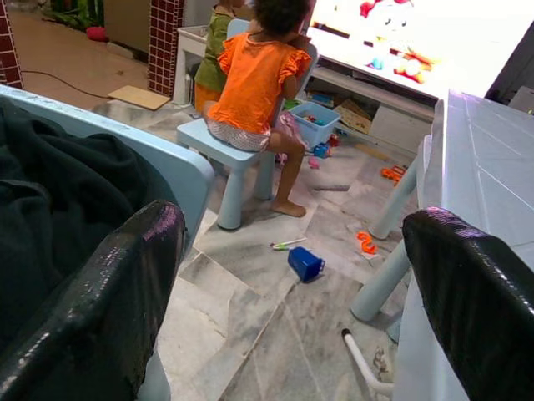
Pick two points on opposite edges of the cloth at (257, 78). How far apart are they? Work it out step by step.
Real size ≈ 28.5 cm
Edge pixels: (241, 128), (270, 42)
Apparent size = sqrt((270 - 241)^2 + (128 - 42)^2) = 91 px
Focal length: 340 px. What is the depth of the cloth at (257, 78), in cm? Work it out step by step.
Distance from the camera = focal length * real size / apparent size = 340 * 28.5 / 91 = 106.5 cm
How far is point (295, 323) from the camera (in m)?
1.00
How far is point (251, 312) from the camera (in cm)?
99.6
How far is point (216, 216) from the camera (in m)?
1.28
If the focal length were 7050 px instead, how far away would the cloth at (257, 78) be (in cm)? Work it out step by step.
Distance from the camera = focal length * real size / apparent size = 7050 * 28.5 / 91 = 2208.0 cm
